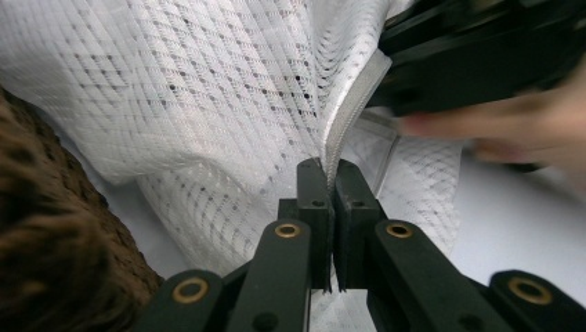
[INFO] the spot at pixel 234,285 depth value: 6 cm
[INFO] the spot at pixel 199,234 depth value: 12 cm
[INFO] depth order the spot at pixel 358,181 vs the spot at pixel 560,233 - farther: the spot at pixel 560,233
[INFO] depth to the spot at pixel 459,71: 12 cm
